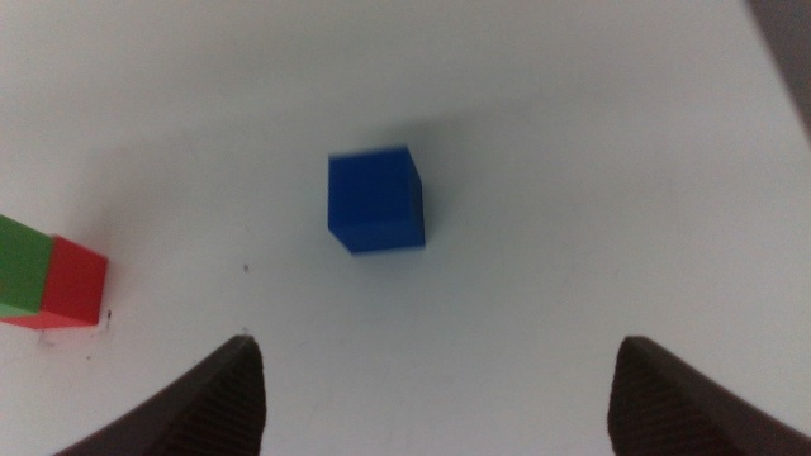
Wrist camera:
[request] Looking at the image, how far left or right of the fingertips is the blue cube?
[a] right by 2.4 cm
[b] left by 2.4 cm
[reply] [b]
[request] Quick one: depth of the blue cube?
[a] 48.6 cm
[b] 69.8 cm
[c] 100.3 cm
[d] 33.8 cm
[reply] [d]
